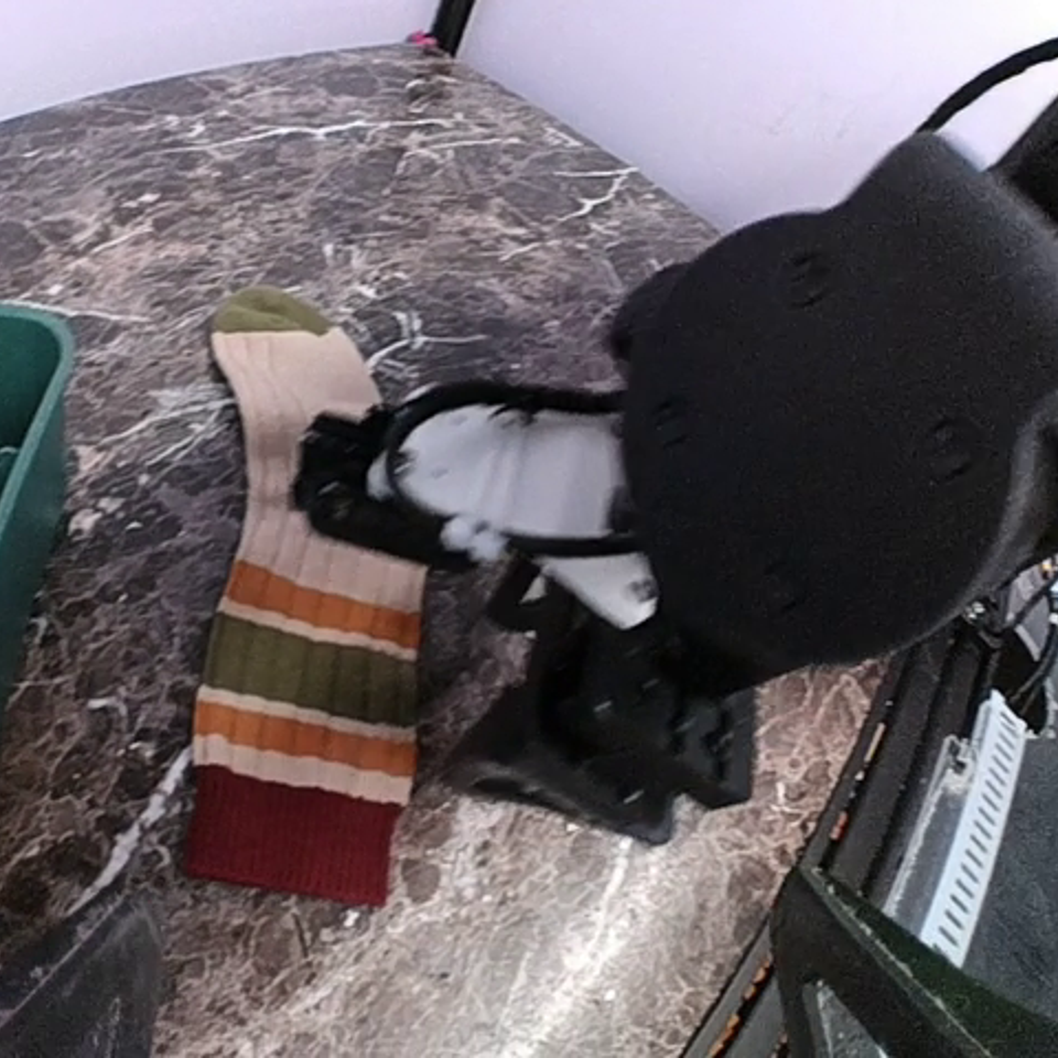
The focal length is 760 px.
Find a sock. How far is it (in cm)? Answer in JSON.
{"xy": [305, 704], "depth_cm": 28.1}
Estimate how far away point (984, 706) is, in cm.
39.7
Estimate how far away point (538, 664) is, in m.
0.187
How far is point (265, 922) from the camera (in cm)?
23.4
